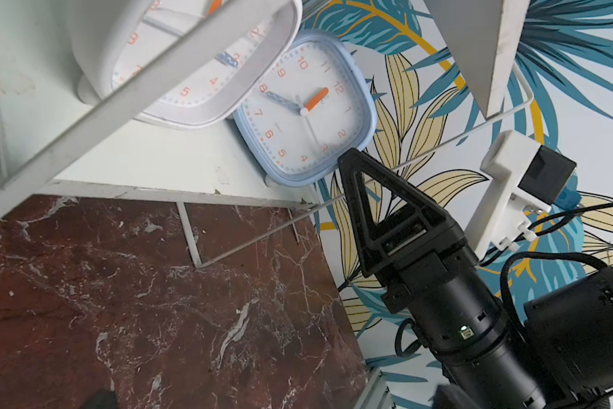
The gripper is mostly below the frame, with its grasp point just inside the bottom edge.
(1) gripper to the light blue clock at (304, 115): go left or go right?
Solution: Right.
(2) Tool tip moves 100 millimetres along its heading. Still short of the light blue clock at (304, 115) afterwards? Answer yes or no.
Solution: Yes.
